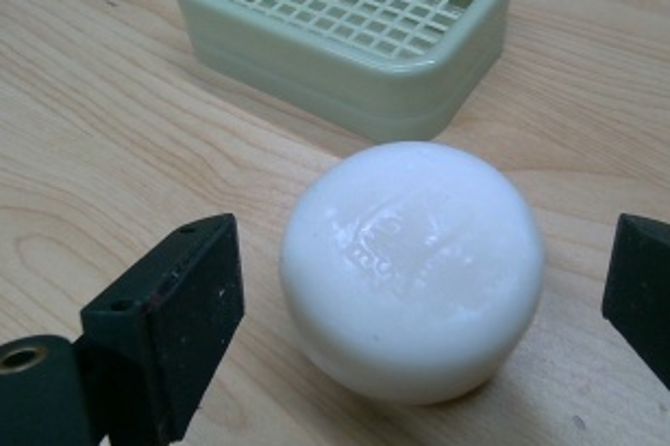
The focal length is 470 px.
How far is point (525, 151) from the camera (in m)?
0.17
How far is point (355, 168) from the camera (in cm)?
12.3
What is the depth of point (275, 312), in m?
0.14
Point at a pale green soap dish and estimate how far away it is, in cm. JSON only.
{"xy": [360, 29], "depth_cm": 18.6}
